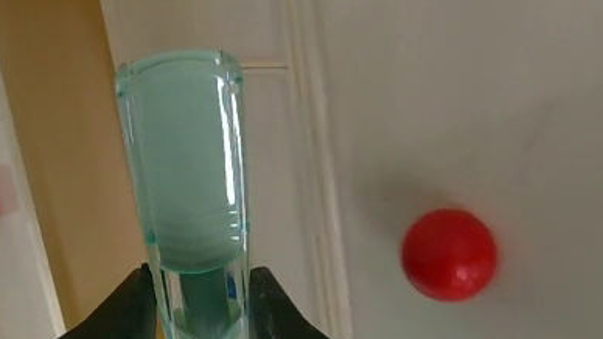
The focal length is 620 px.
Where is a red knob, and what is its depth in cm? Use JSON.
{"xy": [448, 249], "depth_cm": 12.3}
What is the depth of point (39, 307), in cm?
21.3
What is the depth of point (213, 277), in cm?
13.6
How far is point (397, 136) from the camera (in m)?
0.131
